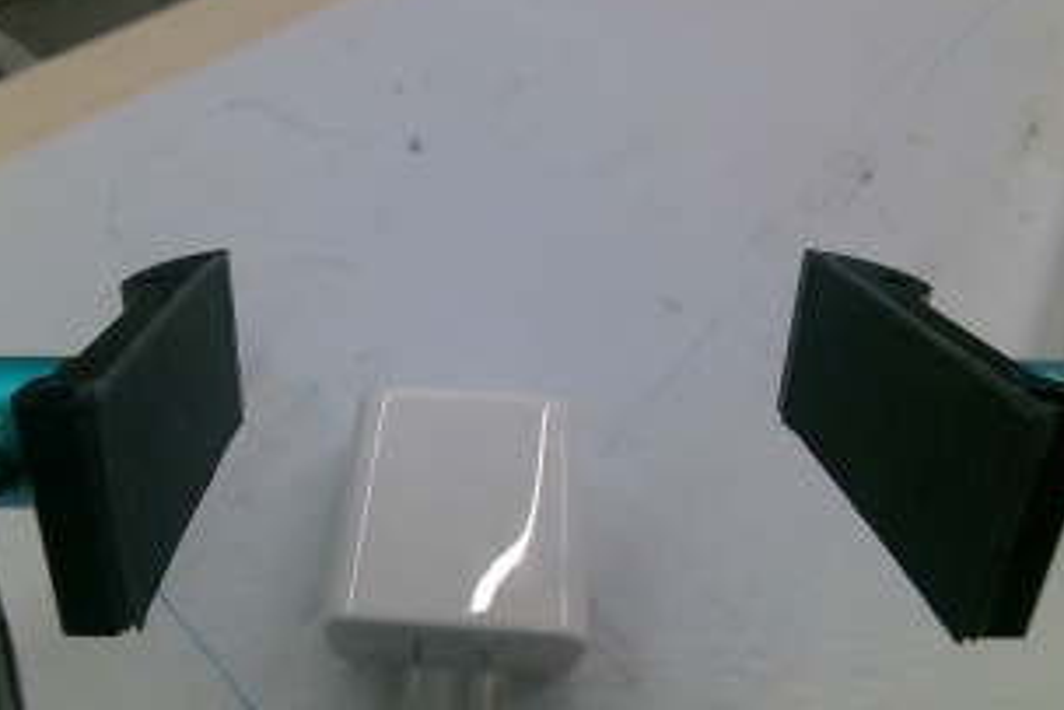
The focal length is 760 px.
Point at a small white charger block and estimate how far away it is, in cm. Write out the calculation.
Location: (456, 533)
Edges: (455, 393), (455, 666)
Span in pixels = 666 - 393 = 273 px
Physical span ≈ 5.0 cm
Distance from the camera = focal length × physical span / span in pixels = 760 × 5.0 / 273 = 13.9 cm
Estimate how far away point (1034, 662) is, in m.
0.149
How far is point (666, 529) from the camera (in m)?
0.167
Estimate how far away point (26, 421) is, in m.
0.068
